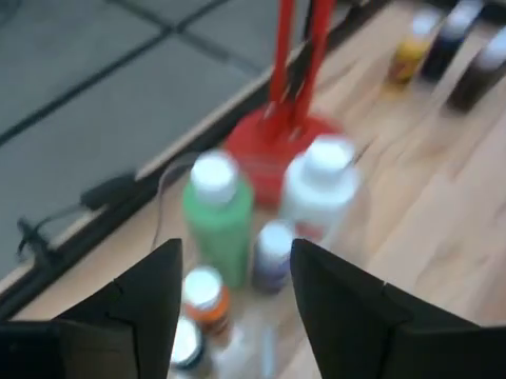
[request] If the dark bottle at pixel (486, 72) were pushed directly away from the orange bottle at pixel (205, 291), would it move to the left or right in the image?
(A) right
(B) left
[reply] A
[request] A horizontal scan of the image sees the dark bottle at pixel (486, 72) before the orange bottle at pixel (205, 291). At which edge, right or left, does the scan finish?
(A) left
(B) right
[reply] A
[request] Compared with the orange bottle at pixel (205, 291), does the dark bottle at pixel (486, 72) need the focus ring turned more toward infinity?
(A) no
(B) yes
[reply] B
